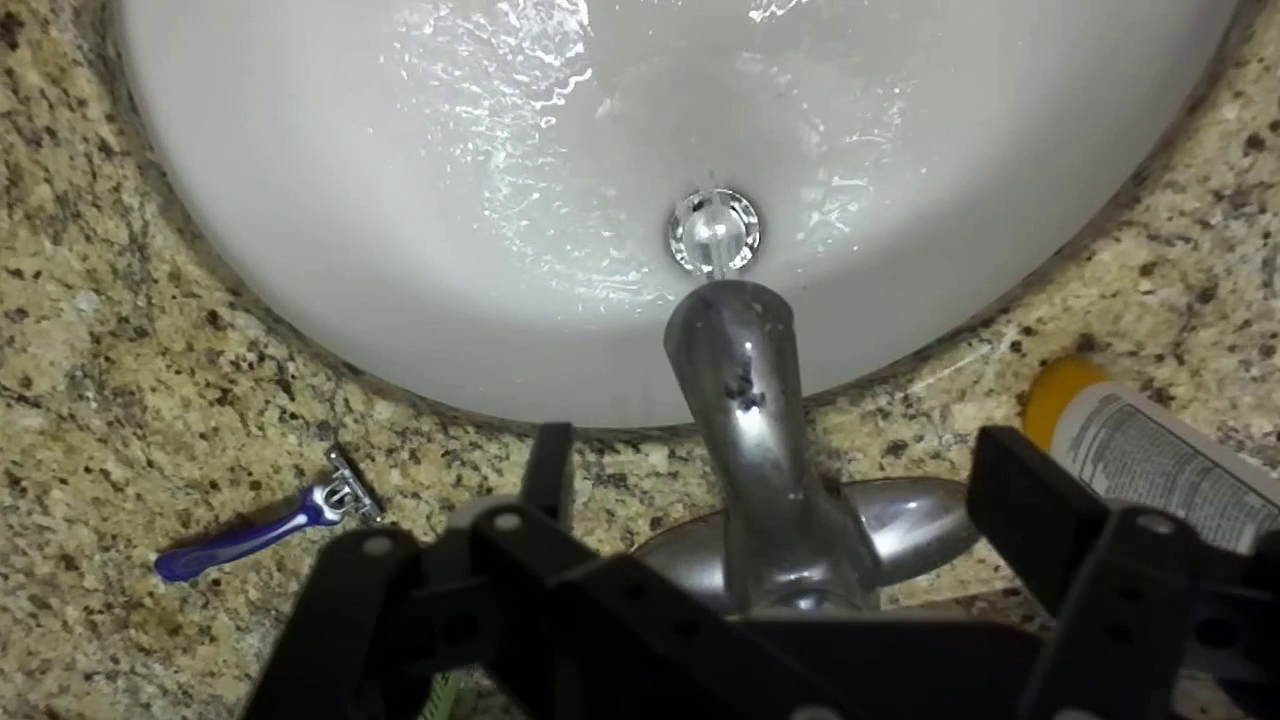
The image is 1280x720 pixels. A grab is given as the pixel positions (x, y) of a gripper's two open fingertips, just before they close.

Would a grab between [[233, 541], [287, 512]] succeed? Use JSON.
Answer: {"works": false, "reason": "too_narrow"}

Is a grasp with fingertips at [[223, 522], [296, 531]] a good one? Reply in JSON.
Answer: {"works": false, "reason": "too_narrow"}

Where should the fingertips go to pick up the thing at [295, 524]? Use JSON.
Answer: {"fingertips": [[239, 496], [279, 556]]}

